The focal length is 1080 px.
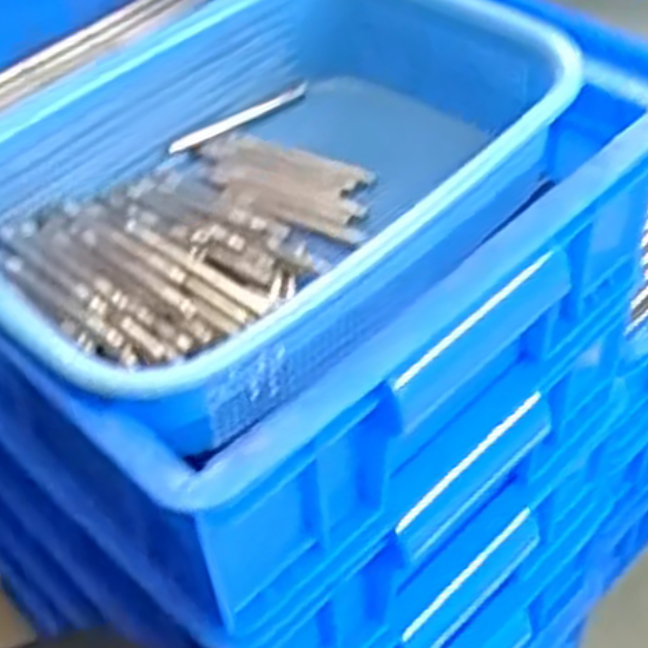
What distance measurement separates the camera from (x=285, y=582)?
462 mm

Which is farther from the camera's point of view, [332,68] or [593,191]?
[332,68]

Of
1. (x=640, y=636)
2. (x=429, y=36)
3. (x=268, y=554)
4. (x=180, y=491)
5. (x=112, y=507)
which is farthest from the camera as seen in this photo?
(x=640, y=636)

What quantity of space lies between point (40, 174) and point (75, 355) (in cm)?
16.9

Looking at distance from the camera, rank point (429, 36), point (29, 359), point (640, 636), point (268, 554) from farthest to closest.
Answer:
point (640, 636) → point (429, 36) → point (268, 554) → point (29, 359)

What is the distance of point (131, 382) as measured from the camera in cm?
39.4

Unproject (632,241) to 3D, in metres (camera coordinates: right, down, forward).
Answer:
(0.158, -0.043, 0.562)

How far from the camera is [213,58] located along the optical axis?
1.899 feet

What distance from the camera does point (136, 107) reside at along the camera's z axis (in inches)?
22.19

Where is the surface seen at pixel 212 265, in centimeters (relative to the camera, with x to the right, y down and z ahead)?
(-5.2, -2.7, 50.4)

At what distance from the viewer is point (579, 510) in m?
0.72

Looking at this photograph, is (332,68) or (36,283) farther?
(332,68)

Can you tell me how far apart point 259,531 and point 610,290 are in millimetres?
232

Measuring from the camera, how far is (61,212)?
52.4 centimetres

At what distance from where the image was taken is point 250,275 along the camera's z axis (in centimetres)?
50.6

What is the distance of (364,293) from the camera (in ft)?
1.49

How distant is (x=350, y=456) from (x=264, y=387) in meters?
0.06

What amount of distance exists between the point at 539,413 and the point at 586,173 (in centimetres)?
14.3

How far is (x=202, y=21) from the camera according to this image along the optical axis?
1.860ft

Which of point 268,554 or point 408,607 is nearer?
point 268,554

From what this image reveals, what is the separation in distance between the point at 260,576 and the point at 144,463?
0.315 ft

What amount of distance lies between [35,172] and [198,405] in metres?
0.18

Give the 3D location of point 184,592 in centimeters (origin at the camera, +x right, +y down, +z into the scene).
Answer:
(-5.8, 11.1, 46.1)
